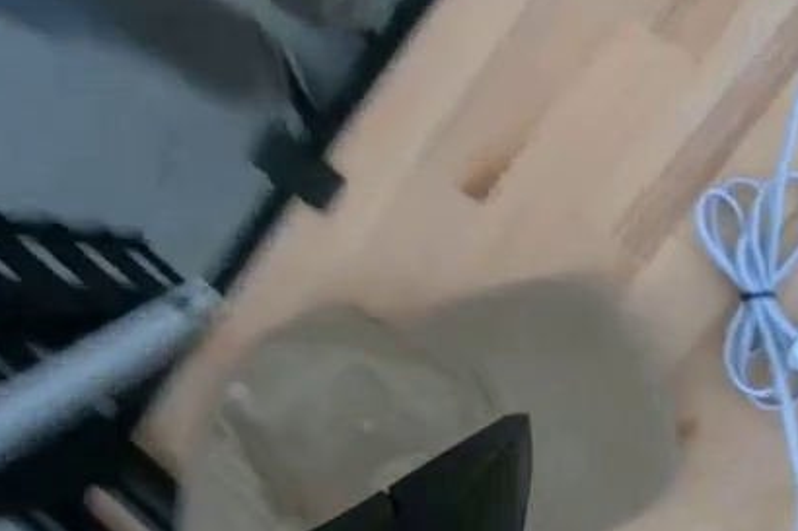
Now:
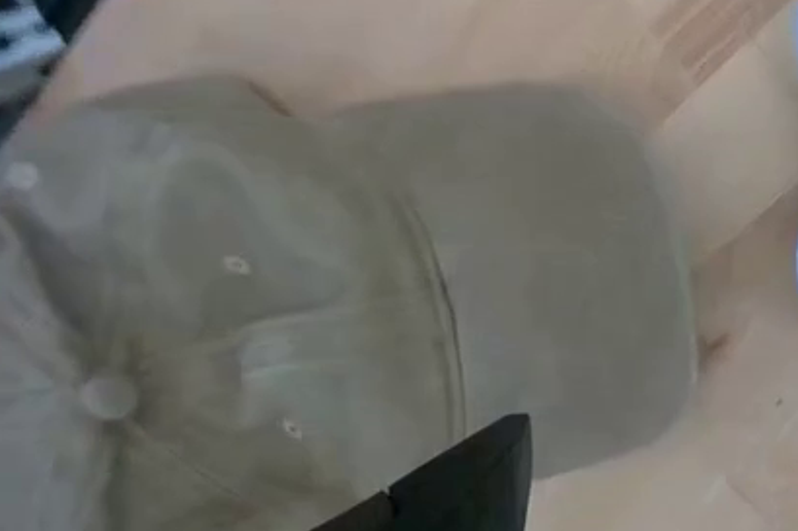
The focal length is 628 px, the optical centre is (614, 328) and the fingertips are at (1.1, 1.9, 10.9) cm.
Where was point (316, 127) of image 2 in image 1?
[407, 330]
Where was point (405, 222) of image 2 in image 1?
[476, 381]
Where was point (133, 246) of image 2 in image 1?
[304, 424]
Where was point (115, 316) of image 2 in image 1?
[296, 475]
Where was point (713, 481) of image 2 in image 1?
[704, 523]
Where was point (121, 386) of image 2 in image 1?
[297, 520]
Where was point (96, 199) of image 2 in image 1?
[283, 398]
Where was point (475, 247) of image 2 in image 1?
[523, 389]
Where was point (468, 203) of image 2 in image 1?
[514, 362]
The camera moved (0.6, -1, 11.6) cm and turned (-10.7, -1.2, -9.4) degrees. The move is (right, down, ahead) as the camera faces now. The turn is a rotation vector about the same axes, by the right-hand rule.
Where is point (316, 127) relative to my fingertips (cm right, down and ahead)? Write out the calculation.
Match in image 1: (407, 330)
Lens distortion: small
Corrected for the turn = (407, 330) rotated by (10.7, 1.2, 9.4) degrees = (429, 179)
Parallax in x = 429 - 316 = 113 px
Pixels from centre = 429 - 614 = -185 px
Depth = (focal length * move right - pixels from centre * move ahead) / parallax = (628 * 0.6 - (-185) * 11.6) / 113 = (376.8 - (-2146)) / 113 = 2522.8 / 113 = 22.3 cm
Right of the camera ≈ -10.8 cm
Down from the camera ≈ -7.3 cm
Offset = (right, down, depth) - fingertips = (-10.8, -7.3, 22.3) - (1.1, 1.9, 10.9) = (-11.9, -9.2, 11.4) cm
Would the fingertips close on that exact spot? no
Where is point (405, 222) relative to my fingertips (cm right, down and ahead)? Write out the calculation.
Match in image 1: (476, 381)
Lens distortion: small
Corrected for the turn = (476, 381) rotated by (10.7, 1.2, 9.4) degrees = (492, 242)
Parallax in x = 492 - 405 = 87 px
Pixels from centre = 492 - 614 = -122 px
Depth = (focal length * move right - pixels from centre * move ahead) / parallax = (628 * 0.6 - (-122) * 11.6) / 87 = (376.8 - (-1415.2)) / 87 = 1792 / 87 = 20.6 cm
Right of the camera = (x - centre x) * depth / focal length = (405 - 614) * 20.6 / 628 = -6.9 cm
Down from the camera = (y - centre y) * depth / focal length = (222 - 328) * 20.6 / 628 = -3.5 cm
Offset = (right, down, depth) - fingertips = (-6.9, -3.5, 20.6) - (1.1, 1.9, 10.9) = (-8.0, -5.4, 9.7) cm
Would the fingertips close on that exact spot? no
